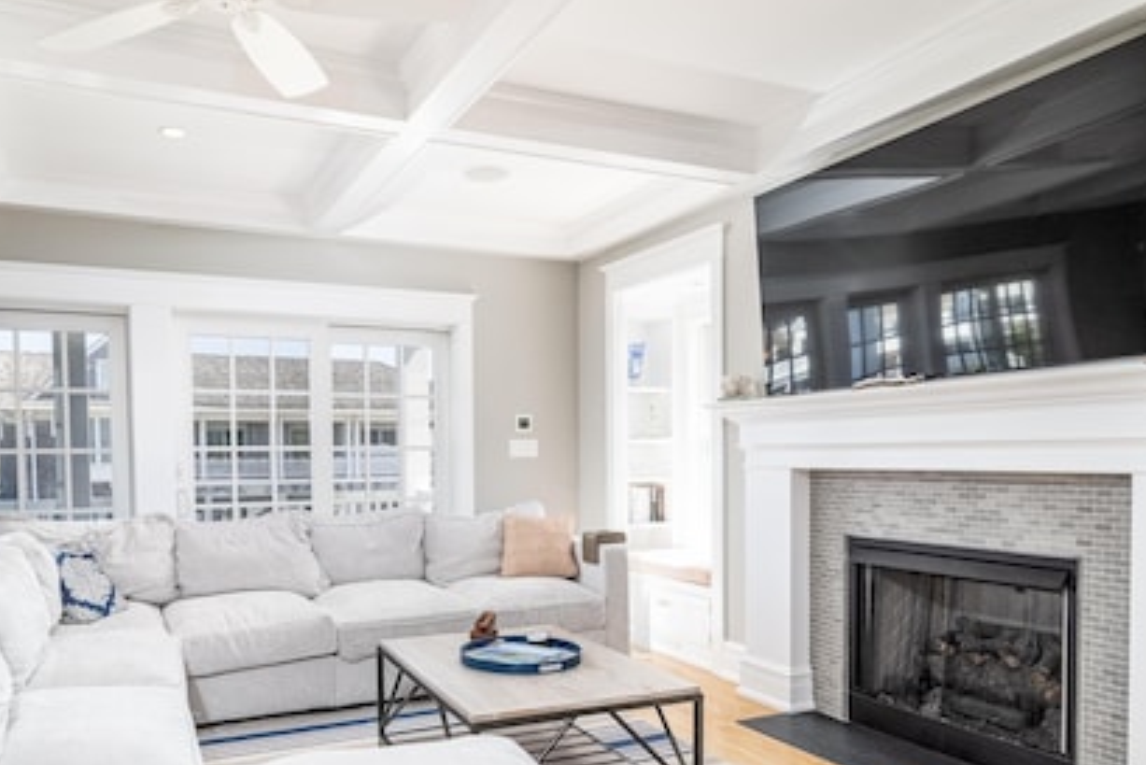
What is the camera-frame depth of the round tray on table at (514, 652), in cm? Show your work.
Edge pixels: (460, 654), (581, 654)
Actual span parallel to the image plane ≈ 40.4 cm
Span in the image = 581 - 460 = 121 px
Focal length ≈ 870 px
Distance = focal length · actual span / span in the image = 870 · 40.4 / 121 = 290.5 cm
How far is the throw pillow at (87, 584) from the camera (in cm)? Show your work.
Edge pixels: (82, 545), (82, 624)
Actual span parallel to the image plane ≈ 33.1 cm
Span in the image = 624 - 545 = 79 px
Distance = focal length · actual span / span in the image = 870 · 33.1 / 79 = 364.5 cm
